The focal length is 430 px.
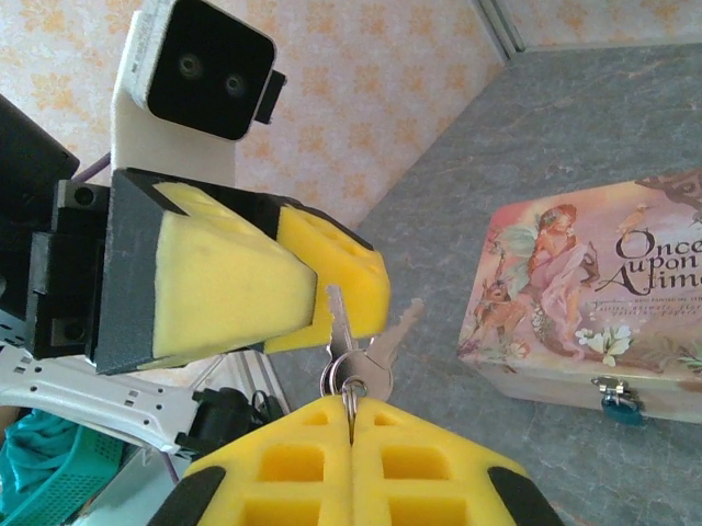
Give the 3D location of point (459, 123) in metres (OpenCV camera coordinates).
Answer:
(0.186, -0.245, 0.769)

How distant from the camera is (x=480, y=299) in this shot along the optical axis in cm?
39.5

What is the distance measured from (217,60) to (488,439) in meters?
0.391

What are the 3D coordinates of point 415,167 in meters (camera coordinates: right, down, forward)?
(0.109, -0.168, 0.780)

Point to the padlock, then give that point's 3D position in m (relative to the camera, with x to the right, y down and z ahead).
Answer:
(620, 403), at (0.194, 0.106, 0.311)

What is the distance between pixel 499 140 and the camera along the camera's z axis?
0.663 meters

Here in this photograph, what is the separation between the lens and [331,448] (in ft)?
0.227

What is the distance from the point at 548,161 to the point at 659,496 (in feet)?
1.322

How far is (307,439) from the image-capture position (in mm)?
72

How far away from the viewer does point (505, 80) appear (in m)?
0.756

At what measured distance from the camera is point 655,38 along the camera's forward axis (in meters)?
0.581

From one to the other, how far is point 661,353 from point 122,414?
483mm

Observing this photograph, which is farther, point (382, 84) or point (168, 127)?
point (382, 84)

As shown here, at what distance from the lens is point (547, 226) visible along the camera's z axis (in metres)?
0.396

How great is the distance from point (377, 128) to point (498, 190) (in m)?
0.287

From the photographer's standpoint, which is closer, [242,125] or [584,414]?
[242,125]

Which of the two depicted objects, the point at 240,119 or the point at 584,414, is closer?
the point at 240,119

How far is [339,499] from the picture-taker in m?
0.056
